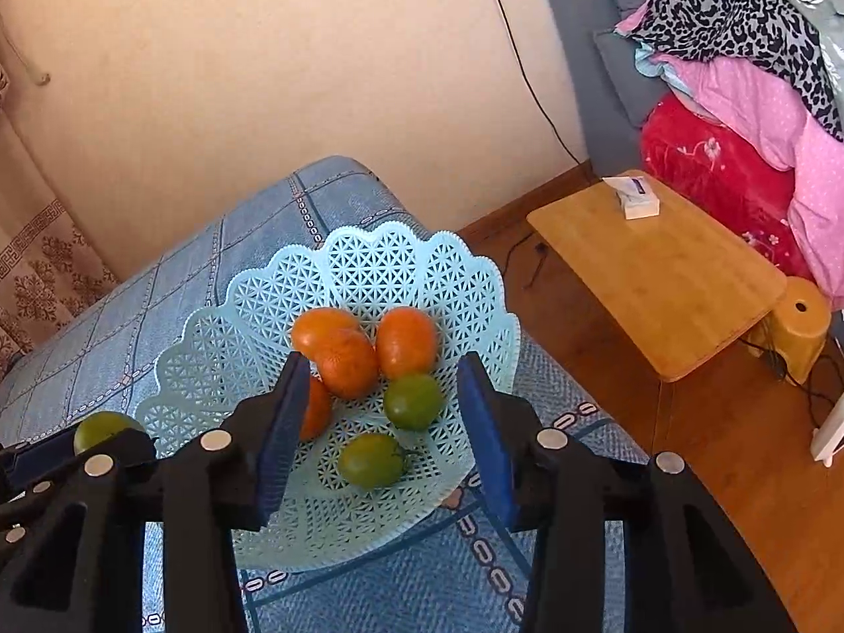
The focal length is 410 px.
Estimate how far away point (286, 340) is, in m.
0.273
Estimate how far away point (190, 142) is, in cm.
104.9
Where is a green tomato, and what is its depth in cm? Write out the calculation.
Position in the image: (416, 399)
Opposite edges: (383, 402), (445, 402)
Size in pixels = 445 - 383 = 62 px
Actual size ~ 3.0 cm
Depth = focal length * actual size / size in pixels = 410 * 3.0 / 62 = 19.8 cm
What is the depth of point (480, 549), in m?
0.137
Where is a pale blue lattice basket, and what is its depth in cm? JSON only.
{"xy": [232, 351], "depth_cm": 26.2}
